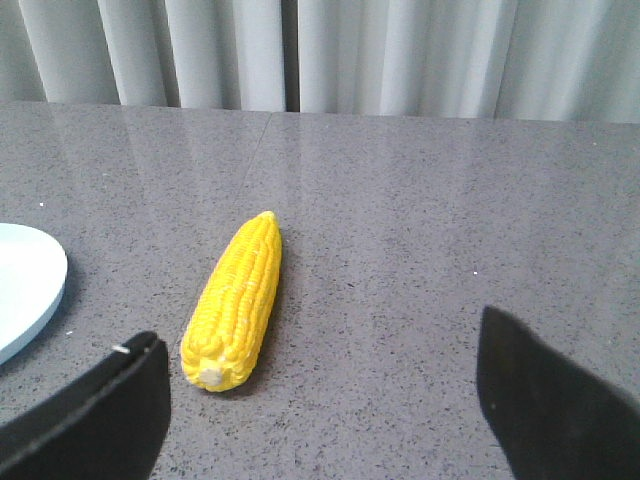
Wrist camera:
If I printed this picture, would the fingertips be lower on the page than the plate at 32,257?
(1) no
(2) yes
2
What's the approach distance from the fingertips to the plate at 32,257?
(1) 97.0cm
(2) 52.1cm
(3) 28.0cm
3
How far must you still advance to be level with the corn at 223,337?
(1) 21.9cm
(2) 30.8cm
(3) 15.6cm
3
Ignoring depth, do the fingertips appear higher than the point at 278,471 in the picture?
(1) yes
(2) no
1
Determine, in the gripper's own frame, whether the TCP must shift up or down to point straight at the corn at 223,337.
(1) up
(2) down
2
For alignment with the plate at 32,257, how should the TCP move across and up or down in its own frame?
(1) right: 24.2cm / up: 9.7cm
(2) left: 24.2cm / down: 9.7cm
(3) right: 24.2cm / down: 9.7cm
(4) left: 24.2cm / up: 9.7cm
2
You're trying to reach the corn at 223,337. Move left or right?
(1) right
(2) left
2
